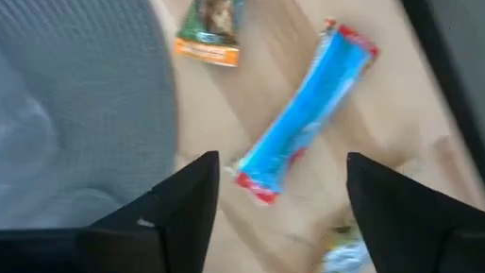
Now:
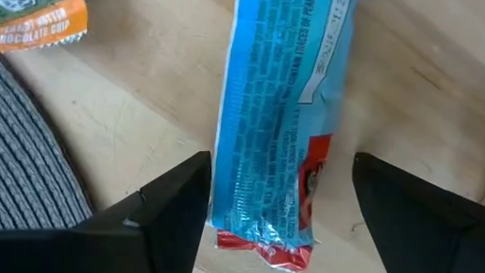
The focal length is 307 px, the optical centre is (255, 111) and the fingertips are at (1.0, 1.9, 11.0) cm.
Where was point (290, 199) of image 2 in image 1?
[282, 168]
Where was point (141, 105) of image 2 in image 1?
[226, 104]
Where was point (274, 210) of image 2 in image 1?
[274, 170]
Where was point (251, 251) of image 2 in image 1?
[251, 189]
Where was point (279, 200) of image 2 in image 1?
[278, 166]
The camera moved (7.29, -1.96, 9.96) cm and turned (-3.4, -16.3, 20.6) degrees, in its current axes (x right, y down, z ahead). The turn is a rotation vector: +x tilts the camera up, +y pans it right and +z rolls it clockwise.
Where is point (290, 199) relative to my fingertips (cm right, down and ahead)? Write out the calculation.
Match in image 1: (282, 168)
Lens distortion: small
Without the rotation = (282, 168) rotated by (3.4, 16.3, -20.6) degrees = (389, 123)
Parallax in x = 389 - 290 = 99 px
Pixels from centre = 389 - 255 = 134 px
Depth = (focal length * move right - pixels from centre * move ahead) / parallax = (307 * 7.29 - 134 * 9.96) / 99 = (2238.03 - 1334.64) / 99 = 903.39 / 99 = 9.1 cm
Right of the camera = (x - centre x) * depth / focal length = (290 - 255) * 9.1 / 307 = 1.0 cm
Down from the camera = (y - centre y) * depth / focal length = (199 - 111) * 9.1 / 307 = 2.6 cm
From the fingertips = (right, down, depth) - fingertips = (1.0, 2.6, 9.1) - (1.0, 1.9, 11.0) = (0.0, 0.7, -1.9) cm
If I closed now, would that point be between the fingertips? yes
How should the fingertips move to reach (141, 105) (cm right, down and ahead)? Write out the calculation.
Match in image 1: (226, 104)
Lens distortion: small
Without the rotation = (226, 104) rotated by (3.4, 16.3, -20.6) degrees = (308, 81)
Parallax in x = 308 - 141 = 167 px
Pixels from centre = 308 - 255 = 53 px
Depth = (focal length * move right - pixels from centre * move ahead) / parallax = (307 * 7.29 - 53 * 9.96) / 167 = (2238.03 - 527.88) / 167 = 1710.15 / 167 = 10.2 cm
Right of the camera = (x - centre x) * depth / focal length = (141 - 255) * 10.2 / 307 = -3.8 cm
Down from the camera = (y - centre y) * depth / focal length = (105 - 111) * 10.2 / 307 = -0.2 cm
From the fingertips = (right, down, depth) - fingertips = (-3.8, -0.2, 10.2) - (1.0, 1.9, 11.0) = (-4.8, -2.1, -0.8) cm
If I closed now, would that point be between the fingertips? no
